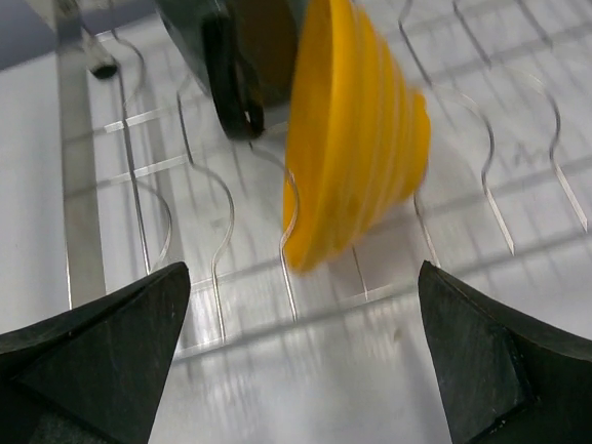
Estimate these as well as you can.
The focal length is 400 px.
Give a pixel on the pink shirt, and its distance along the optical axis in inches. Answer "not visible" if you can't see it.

not visible

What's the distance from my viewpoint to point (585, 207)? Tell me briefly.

9.6 in from the camera.

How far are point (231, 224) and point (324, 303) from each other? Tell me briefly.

Close to 3.4 in.

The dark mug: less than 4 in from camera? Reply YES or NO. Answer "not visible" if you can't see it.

NO

